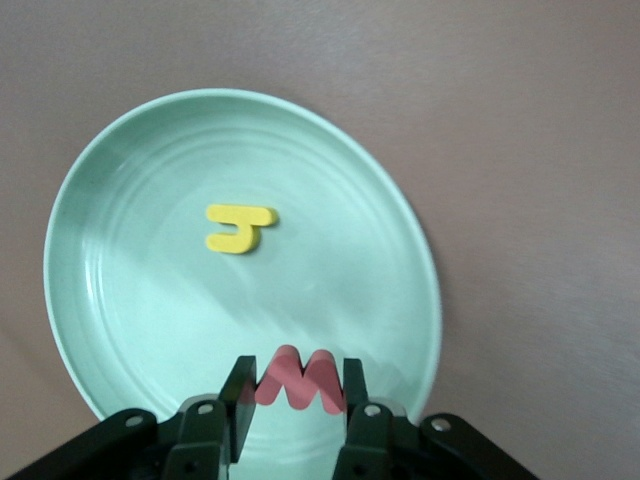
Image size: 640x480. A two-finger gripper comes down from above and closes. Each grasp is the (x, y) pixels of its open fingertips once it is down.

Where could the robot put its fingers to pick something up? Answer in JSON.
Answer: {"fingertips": [[244, 181], [246, 273]]}

